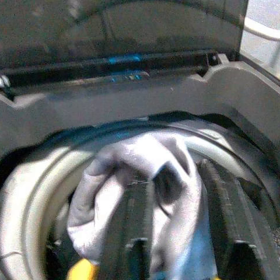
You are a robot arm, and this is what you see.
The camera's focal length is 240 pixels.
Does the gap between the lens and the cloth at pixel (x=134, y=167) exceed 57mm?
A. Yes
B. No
A
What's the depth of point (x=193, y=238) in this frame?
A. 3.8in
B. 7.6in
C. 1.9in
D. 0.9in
A
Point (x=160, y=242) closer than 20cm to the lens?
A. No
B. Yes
B
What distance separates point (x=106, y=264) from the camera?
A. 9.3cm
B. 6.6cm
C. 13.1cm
B
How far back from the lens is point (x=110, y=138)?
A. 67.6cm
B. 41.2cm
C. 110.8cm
B
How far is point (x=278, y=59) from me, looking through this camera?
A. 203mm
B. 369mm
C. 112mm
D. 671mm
D
